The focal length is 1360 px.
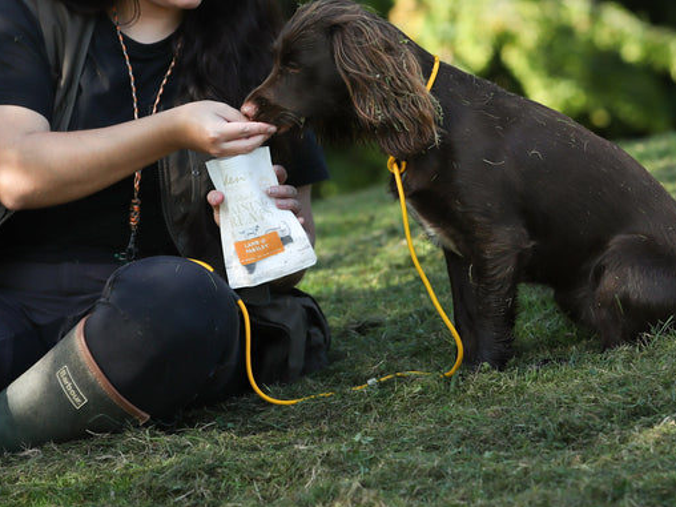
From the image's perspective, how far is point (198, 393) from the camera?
358cm

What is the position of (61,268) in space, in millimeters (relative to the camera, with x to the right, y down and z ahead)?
(-748, 40, 3647)

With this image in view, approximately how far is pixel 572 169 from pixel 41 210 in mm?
1456

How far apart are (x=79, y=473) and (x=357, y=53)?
1.27 metres

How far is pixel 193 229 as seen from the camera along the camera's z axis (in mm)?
3698

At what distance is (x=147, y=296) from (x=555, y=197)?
1174mm

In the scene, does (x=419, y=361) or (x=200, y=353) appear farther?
(x=419, y=361)

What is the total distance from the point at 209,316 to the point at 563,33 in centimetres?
766

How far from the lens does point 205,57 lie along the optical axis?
12.4ft

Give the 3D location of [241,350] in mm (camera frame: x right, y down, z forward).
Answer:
(-263, 264, 3697)

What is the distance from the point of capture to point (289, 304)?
3.85 m

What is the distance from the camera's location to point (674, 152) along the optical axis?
23.5 ft

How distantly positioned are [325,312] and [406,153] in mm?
1311

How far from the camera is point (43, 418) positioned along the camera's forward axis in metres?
3.35

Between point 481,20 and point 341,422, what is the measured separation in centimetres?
724

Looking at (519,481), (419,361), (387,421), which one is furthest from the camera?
(419,361)

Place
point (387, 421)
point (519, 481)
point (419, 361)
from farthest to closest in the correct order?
point (419, 361), point (387, 421), point (519, 481)

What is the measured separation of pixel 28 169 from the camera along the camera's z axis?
133 inches

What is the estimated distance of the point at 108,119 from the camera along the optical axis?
3688 millimetres

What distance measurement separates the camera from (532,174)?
3.74 meters

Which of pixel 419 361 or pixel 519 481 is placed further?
pixel 419 361

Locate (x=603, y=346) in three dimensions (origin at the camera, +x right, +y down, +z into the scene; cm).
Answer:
(72, 25, 379)
